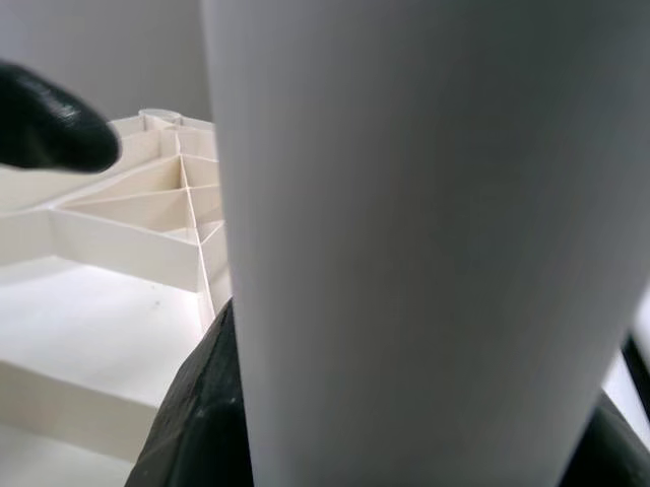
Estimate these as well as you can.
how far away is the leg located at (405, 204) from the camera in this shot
4.8 cm
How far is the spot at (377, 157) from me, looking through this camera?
4.7 cm
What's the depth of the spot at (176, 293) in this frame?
25.0 cm
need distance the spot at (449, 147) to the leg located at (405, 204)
0.8 cm
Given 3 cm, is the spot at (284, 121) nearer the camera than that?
no
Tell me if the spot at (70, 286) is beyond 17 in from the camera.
no
